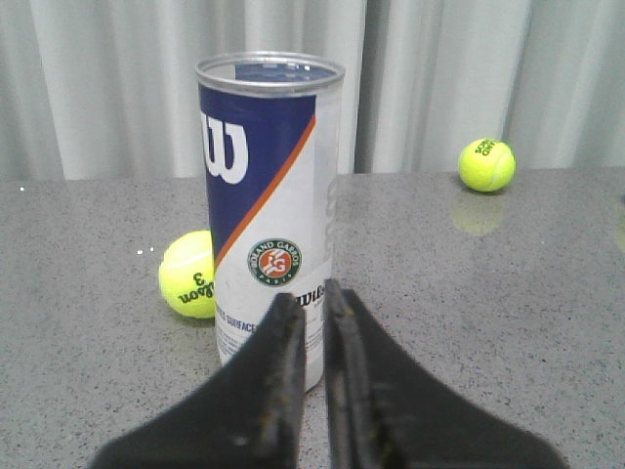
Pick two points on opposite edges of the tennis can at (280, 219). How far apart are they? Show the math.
Actual span ≈ 6.6 cm
Edges: (209, 215), (332, 223)
Span in the image = sqrt((332 - 209)^2 + (223 - 215)^2) = 123 px
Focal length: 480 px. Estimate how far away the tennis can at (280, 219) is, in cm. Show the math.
Depth = focal length * actual span / span in the image = 480 * 6.6 / 123 = 25.8 cm
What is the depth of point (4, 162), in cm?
61.0
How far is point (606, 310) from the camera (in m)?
0.413
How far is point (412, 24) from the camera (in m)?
0.589
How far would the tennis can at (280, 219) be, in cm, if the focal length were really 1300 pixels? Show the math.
Depth = focal length * actual span / span in the image = 1300 * 6.6 / 123 = 69.8 cm
